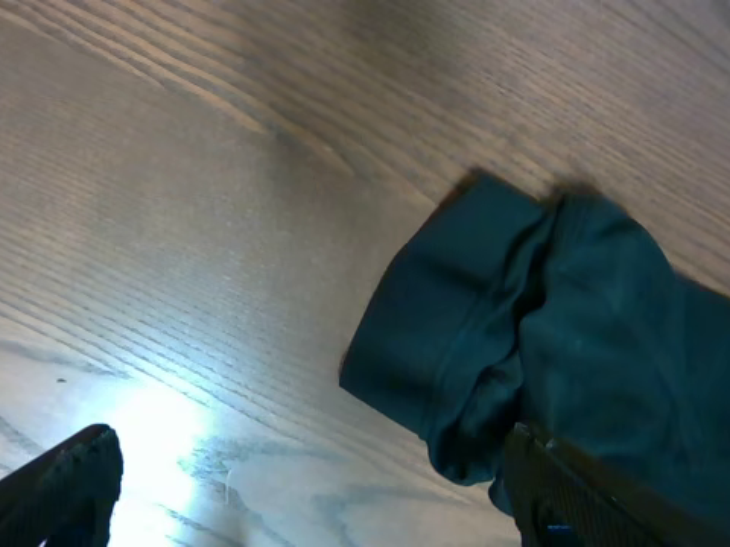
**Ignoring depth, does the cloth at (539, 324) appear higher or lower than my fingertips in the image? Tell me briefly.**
The cloth at (539, 324) is higher in the image.

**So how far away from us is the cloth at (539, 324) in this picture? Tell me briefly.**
Roughly 32.8 cm from the viewpoint.

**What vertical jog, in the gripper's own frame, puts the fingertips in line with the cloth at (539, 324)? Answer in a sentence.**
Go 10.2 cm down.

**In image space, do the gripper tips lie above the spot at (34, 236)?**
No.

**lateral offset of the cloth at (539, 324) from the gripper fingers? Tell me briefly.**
About 15.0 cm to the right, I think.

